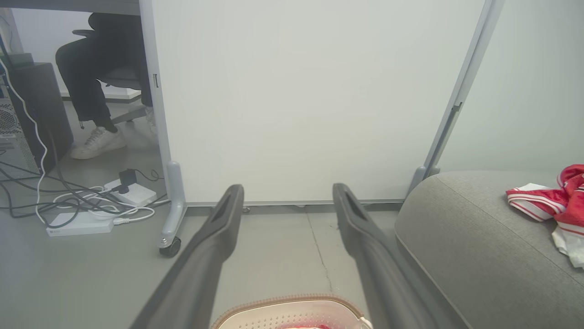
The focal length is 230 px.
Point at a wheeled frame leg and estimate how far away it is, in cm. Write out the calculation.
Location: (169, 242)
Opposite edges: (168, 256), (179, 165)
Apparent span = √((179 - 168)² + (256 - 165)²) = 92 px
Physical span ≈ 26.7 cm
Depth = focal length · physical span / apparent span = 230 · 26.7 / 92 = 66.8 cm
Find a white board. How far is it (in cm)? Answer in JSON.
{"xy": [307, 82], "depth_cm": 65.9}
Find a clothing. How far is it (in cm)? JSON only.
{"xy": [108, 50], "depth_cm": 98.2}
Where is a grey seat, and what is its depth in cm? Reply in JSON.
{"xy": [481, 248], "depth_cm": 42.5}
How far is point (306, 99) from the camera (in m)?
0.683
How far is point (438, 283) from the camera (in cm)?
51.3
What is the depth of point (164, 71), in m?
0.574
